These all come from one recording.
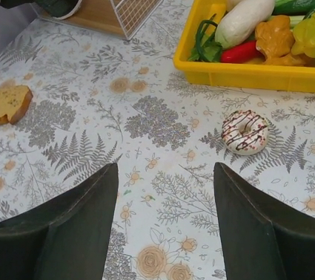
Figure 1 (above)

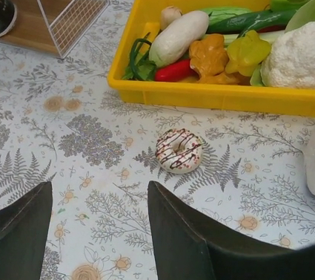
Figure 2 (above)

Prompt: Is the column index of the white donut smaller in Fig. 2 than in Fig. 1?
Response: yes

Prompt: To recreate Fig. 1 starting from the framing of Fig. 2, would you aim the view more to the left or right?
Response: left

